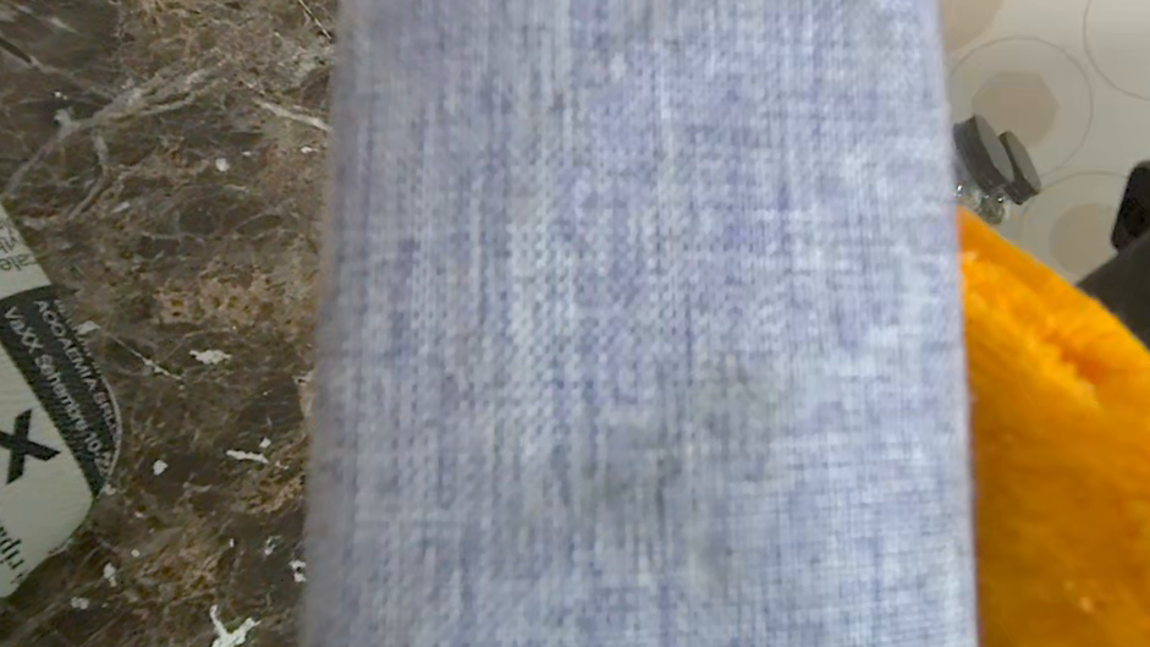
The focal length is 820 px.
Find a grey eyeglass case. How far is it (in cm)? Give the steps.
Location: (638, 281)
Endpoints: (318, 347), (961, 347)
Size in pixels = 961 - 318 = 643 px
Actual size: about 5.6 cm
Distance from the camera = focal length * actual size / size in pixels = 820 * 5.6 / 643 = 7.1 cm
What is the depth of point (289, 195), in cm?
25.6
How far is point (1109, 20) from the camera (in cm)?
56.6
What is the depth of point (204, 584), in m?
0.20
